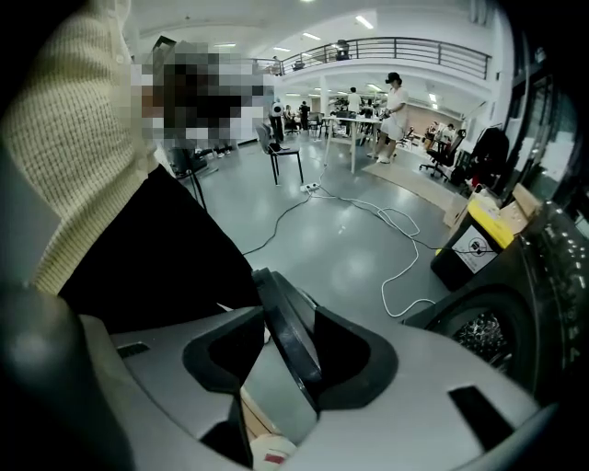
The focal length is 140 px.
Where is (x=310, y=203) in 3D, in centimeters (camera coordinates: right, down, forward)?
(20.1, -36.0, 141.3)

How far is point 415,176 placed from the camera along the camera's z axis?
1.90m

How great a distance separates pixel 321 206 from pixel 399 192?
1171 mm

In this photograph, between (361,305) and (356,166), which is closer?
(361,305)

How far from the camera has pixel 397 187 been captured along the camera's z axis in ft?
5.30

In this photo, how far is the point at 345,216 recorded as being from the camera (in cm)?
124.6

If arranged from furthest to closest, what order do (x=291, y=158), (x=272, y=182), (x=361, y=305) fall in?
(x=291, y=158) > (x=272, y=182) > (x=361, y=305)

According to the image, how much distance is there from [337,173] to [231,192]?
1550 mm

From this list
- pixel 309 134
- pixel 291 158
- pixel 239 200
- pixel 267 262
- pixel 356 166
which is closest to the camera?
pixel 267 262

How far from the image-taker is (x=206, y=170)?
104.50 inches

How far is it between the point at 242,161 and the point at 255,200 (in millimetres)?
1823

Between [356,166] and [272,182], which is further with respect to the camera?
[356,166]

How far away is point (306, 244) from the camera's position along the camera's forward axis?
1055mm

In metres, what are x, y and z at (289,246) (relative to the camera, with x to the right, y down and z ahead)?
(-0.014, 0.066, 1.050)

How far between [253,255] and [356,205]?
1.13m

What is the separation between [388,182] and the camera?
171.2 centimetres

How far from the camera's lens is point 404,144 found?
3677 millimetres

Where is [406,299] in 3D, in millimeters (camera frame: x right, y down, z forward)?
(732, 389, 694)

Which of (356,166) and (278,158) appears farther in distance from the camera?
(278,158)

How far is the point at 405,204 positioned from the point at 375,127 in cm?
187.5

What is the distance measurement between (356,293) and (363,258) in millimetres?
276

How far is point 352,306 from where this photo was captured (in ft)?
2.37

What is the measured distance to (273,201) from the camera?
1.49 m
